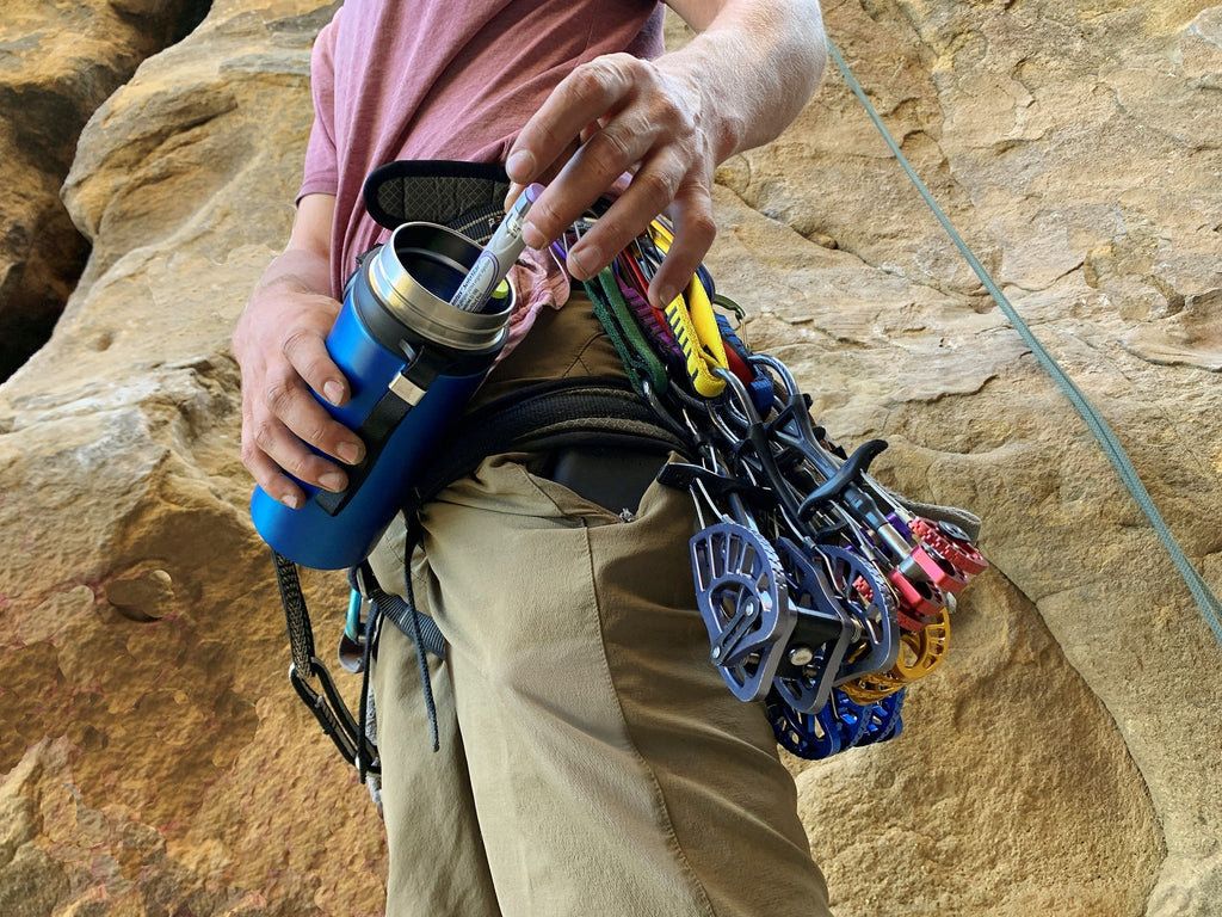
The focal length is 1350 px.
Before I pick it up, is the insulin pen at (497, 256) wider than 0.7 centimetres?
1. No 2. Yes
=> 2.
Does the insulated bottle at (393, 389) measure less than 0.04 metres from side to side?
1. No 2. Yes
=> 1.
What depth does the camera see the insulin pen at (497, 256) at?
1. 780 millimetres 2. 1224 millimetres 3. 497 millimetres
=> 1.
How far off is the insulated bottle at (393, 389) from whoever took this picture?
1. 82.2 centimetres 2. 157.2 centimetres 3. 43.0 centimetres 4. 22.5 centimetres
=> 1.
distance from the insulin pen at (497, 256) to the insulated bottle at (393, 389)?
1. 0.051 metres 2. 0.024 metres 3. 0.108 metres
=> 3.
